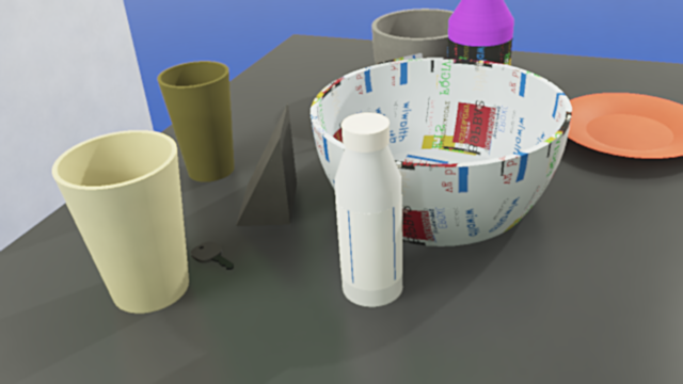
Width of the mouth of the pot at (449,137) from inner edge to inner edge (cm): 20.4 centimeters
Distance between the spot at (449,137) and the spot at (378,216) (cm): 25.1 centimeters
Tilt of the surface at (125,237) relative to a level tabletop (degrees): 84°
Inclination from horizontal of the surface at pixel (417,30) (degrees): 87°
